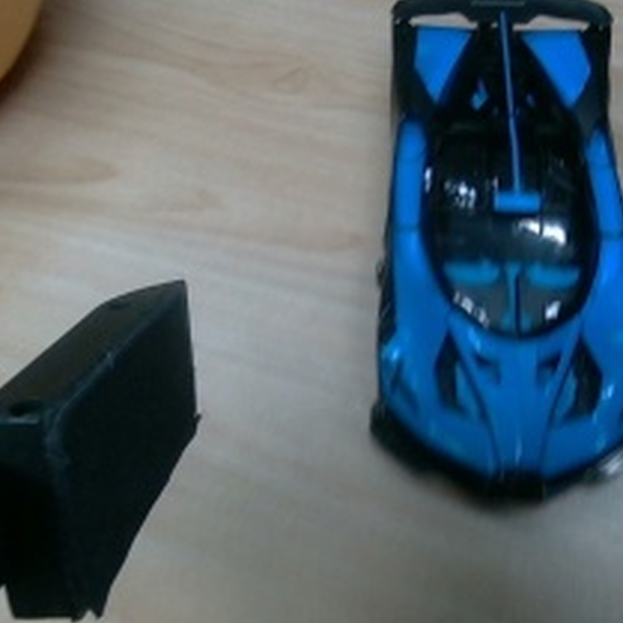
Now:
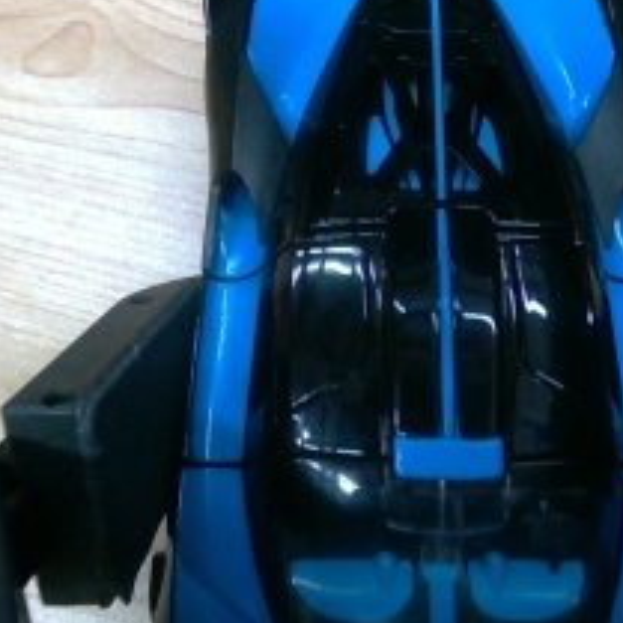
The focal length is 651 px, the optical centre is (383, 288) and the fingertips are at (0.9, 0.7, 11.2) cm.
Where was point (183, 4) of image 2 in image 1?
[356, 61]
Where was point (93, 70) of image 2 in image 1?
[310, 90]
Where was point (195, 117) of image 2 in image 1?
[368, 114]
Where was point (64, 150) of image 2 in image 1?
[296, 127]
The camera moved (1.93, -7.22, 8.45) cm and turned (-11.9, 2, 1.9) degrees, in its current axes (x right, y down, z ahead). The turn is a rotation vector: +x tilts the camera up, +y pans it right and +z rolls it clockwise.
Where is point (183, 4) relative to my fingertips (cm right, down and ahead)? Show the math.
Same point in image 1: (356, 61)
Lens distortion: small
Without the rotation = (356, 61) rotated by (11.9, -2, -1.9) degrees = (318, -104)
Shift in x = 318 - 183 = 135 px
Pixels from centre = 318 - 383 = -65 px
Depth = (focal length × move right - pixels from centre × move ahead) / shift = (651 × 1.93 - (-65) × 8.45) / 135 = (1256.43 - (-549.25)) / 135 = 1805.68 / 135 = 13.4 cm
Right of the camera = (x - centre x) × depth / focal length = (183 - 383) × 13.4 / 651 = -4.1 cm
Down from the camera = (y - centre y) × depth / focal length = (4 - 288) × 13.4 / 651 = -5.8 cm
From the fingertips = (right, down, depth) - fingertips = (-4.1, -5.8, 13.4) - (0.9, 0.7, 11.2) = (-5.0, -6.5, 2.2) cm
Between the fingers? no
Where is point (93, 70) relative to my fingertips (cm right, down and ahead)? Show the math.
Same point in image 1: (310, 90)
Lens distortion: small
Without the rotation = (310, 90) rotated by (11.9, -2, -1.9) degrees = (269, -68)
Shift in x = 269 - 93 = 176 px
Pixels from centre = 269 - 383 = -114 px
Depth = (focal length × move right - pixels from centre × move ahead) / shift = (651 × 1.93 - (-114) × 8.45) / 176 = (1256.43 - (-963.3)) / 176 = 2219.73 / 176 = 12.6 cm
Right of the camera = (x - centre x) × depth / focal length = (93 - 383) × 12.6 / 651 = -5.6 cm
Down from the camera = (y - centre y) × depth / focal length = (70 - 288) × 12.6 / 651 = -4.2 cm
From the fingertips = (right, down, depth) - fingertips = (-5.6, -4.2, 12.6) - (0.9, 0.7, 11.2) = (-6.5, -4.9, 1.4) cm
Between the fingers? no
